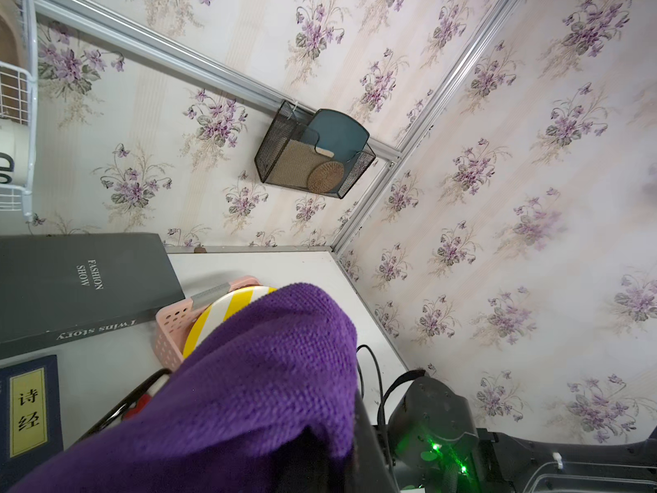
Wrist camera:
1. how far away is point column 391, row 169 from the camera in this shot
around 0.926 m
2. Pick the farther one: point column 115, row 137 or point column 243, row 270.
point column 243, row 270
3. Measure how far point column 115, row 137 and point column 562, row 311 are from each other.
around 0.983 m
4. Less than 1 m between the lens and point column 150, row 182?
yes
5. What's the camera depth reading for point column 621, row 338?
around 0.568 m
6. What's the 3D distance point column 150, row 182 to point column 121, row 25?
around 0.266 m
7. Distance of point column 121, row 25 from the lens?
around 0.356 m
